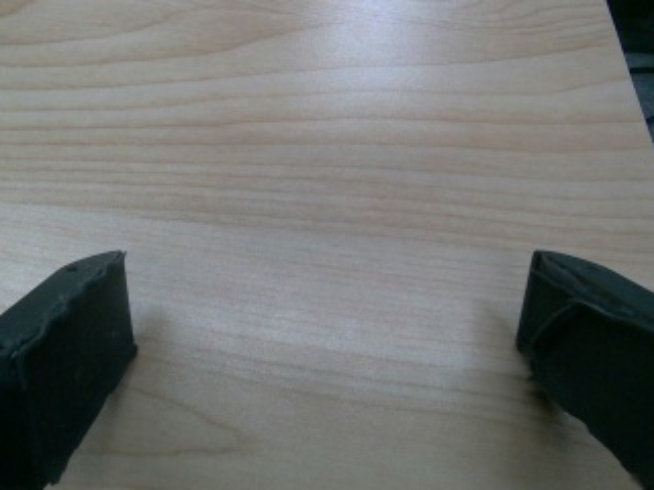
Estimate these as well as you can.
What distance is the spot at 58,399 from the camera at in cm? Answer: approx. 6.1 centimeters
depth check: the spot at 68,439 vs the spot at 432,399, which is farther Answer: the spot at 432,399
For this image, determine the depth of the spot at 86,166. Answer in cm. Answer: approx. 11.7 centimeters
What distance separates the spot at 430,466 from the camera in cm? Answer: approx. 9.0 centimeters
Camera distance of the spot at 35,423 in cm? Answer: approx. 5.7 centimeters
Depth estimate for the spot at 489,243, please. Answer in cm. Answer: approx. 11.5 centimeters
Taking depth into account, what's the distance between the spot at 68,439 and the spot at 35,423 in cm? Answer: approx. 0.9 centimeters
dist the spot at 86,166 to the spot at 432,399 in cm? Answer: approx. 10.6 centimeters
